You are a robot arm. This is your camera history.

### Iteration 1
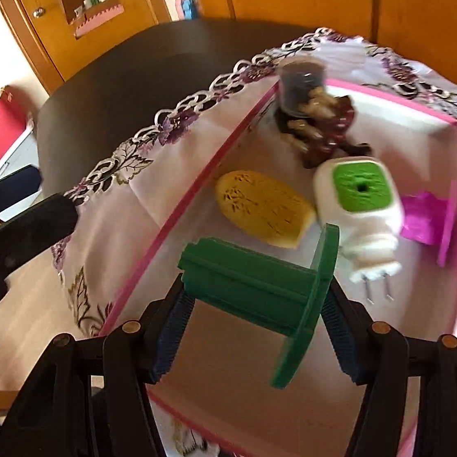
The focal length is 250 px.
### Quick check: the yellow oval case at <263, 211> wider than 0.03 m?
yep

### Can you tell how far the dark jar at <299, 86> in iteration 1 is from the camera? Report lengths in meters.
approx. 0.194 m


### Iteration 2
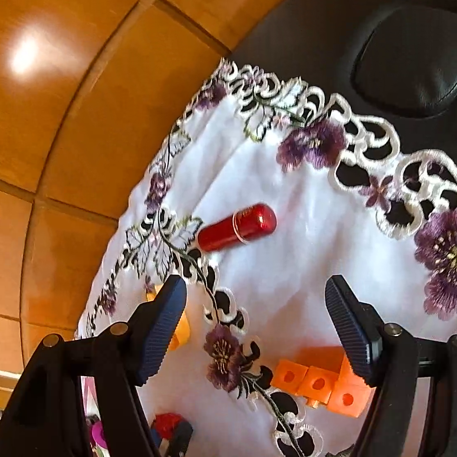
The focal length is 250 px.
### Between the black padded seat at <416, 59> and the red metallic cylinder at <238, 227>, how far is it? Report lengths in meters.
approx. 0.207 m

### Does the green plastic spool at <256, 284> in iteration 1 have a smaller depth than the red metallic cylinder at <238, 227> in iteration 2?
yep

